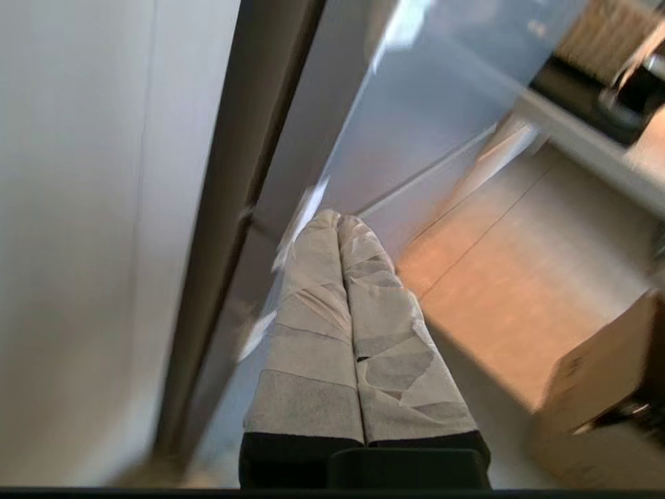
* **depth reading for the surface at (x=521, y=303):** 178 cm
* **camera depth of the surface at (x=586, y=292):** 197 cm
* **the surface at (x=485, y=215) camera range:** 210 cm
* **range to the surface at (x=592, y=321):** 185 cm
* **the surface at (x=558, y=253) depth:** 209 cm
